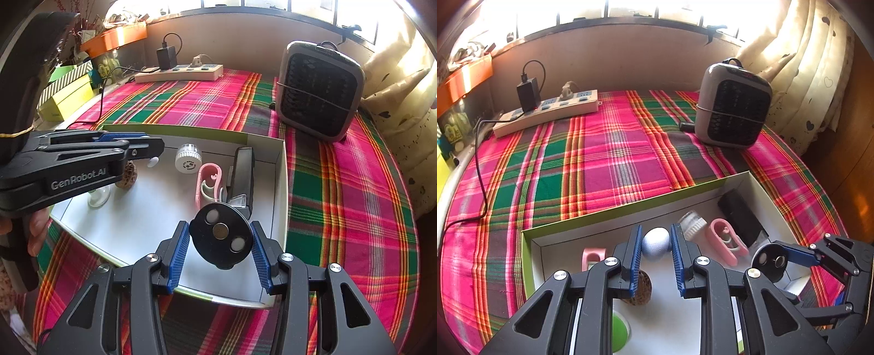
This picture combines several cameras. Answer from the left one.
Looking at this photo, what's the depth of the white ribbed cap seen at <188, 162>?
0.160 m
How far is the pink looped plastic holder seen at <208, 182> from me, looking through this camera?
0.154 m
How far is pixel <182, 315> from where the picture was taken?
0.098 m
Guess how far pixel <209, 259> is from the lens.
0.107 m
